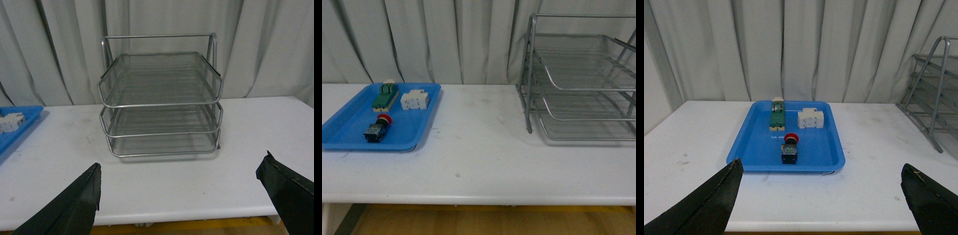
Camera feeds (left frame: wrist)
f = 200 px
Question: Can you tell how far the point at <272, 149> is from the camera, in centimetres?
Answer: about 50.6 centimetres

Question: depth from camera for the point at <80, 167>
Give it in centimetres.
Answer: about 46.6 centimetres

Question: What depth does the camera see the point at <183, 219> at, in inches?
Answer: about 14.2 inches

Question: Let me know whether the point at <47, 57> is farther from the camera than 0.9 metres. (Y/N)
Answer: N

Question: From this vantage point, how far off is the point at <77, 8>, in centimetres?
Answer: about 54.7 centimetres

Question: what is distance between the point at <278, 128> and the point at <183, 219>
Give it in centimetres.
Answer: about 41.9 centimetres

